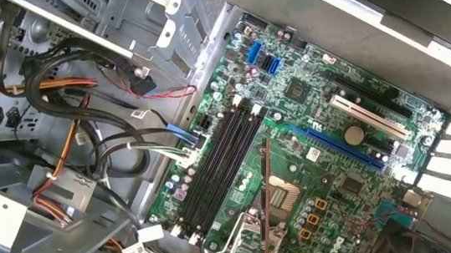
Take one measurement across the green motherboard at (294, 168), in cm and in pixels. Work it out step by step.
True span ~ 24.8 cm
Edge pixels: (192, 121), (410, 223)
Span in the image = sqrt((410 - 192)**2 + (223 - 121)**2) = 241 px
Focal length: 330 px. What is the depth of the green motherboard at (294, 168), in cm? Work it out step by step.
Depth = focal length * true span / span in the image = 330 * 24.8 / 241 = 34.0 cm
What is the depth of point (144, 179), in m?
0.364
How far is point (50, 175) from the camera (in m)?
0.304
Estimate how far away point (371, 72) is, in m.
0.346
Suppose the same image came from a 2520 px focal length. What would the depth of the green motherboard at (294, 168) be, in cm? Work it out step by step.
Depth = focal length * true span / span in the image = 2520 * 24.8 / 241 = 259.3 cm
